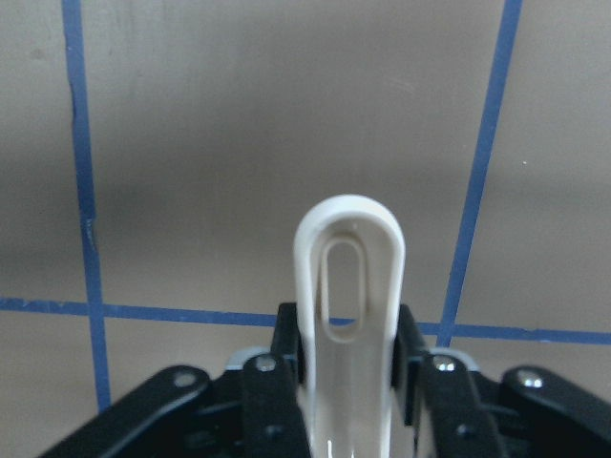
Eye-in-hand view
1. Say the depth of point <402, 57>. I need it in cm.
25.2cm.
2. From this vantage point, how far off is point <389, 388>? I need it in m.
0.145m.
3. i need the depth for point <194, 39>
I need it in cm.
24.8cm.
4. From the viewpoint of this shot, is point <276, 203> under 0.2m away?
No.
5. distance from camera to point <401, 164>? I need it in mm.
270mm.
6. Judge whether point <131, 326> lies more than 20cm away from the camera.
Yes.
